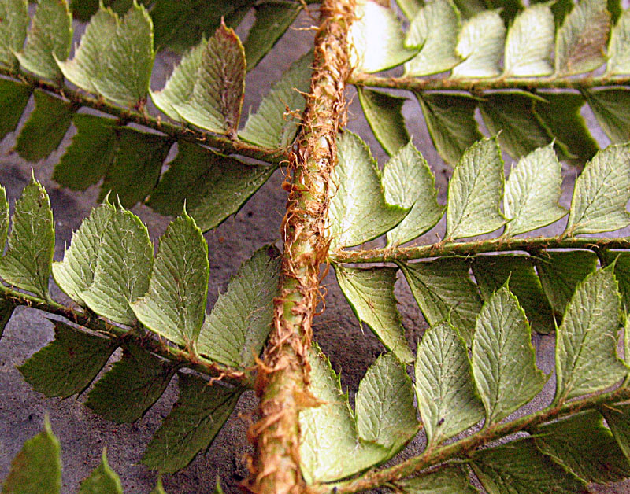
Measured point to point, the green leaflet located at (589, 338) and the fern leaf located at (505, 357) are 1 cm apart.
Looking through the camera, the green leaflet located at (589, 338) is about 10 cm away.
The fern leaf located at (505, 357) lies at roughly 10 cm from the camera.
